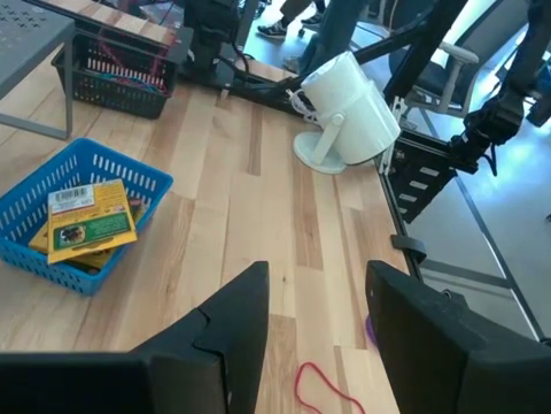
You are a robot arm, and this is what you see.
The yellow printed packet located at x=91, y=217 lands on which side, left or right, if the image is flipped side-to-side? right
If the image gets a direction arrow showing which way the gripper must move to reach the yellow printed packet located at x=91, y=217, does it point left or right? left
